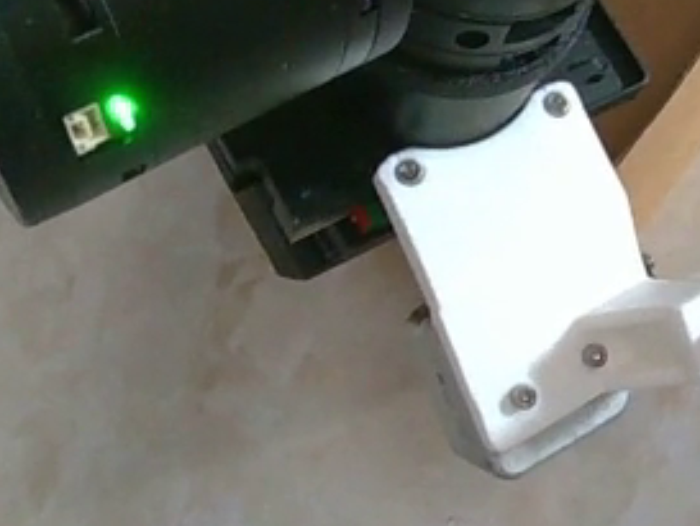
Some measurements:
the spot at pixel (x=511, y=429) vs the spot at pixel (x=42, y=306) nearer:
the spot at pixel (x=511, y=429)
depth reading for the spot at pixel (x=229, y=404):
13.8 in
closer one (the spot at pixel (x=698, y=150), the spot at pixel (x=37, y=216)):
the spot at pixel (x=37, y=216)
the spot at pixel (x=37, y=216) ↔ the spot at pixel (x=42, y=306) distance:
10.8 in
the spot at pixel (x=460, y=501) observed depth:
12.0 in
